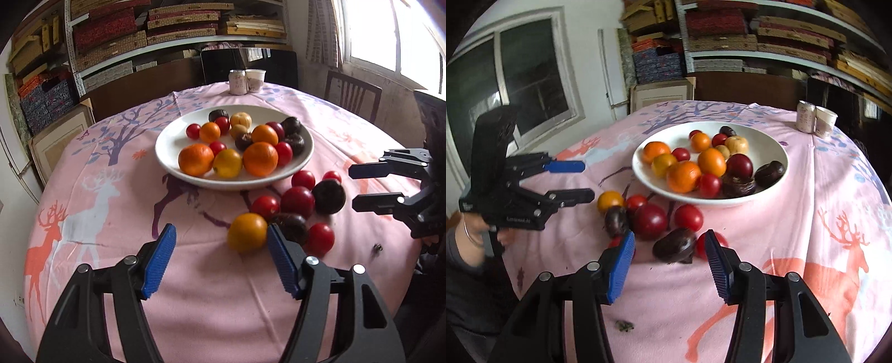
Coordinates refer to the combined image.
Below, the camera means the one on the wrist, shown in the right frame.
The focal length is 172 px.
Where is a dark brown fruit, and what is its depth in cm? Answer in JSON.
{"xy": [675, 246], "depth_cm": 14.4}
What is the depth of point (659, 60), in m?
1.264
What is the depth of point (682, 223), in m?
0.178
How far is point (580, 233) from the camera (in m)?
0.203
